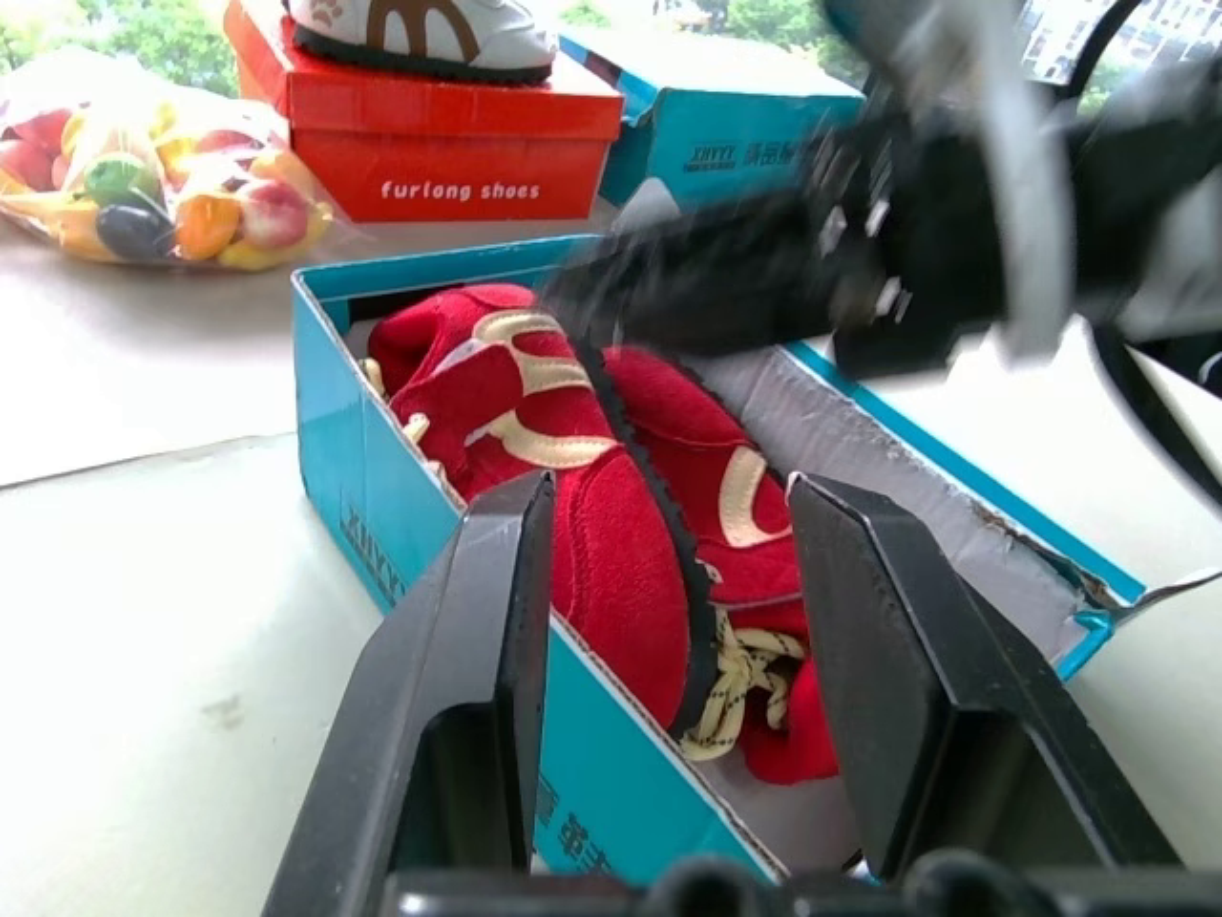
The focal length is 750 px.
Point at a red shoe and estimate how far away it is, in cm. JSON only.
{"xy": [485, 383], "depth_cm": 20.2}
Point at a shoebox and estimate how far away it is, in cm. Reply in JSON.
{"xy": [405, 148], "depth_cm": 44.5}
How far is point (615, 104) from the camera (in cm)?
50.5
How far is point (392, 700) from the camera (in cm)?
6.2
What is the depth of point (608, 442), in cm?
19.4
